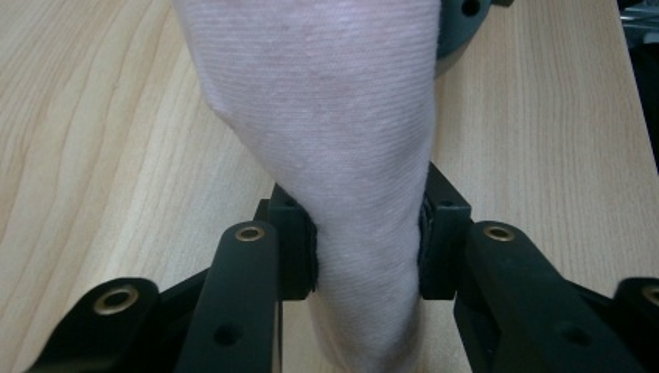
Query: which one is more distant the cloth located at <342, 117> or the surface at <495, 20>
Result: I'd go with the surface at <495, 20>.
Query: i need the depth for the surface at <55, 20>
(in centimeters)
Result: That's 18.1 cm.
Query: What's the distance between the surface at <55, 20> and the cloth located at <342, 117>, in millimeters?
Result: They're about 206 mm apart.
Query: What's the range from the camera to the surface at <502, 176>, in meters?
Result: Close to 0.132 m.
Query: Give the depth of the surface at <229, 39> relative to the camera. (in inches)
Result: Approximately 2.2 in.
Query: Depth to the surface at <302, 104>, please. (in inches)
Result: The surface at <302, 104> sits about 2.5 in away.
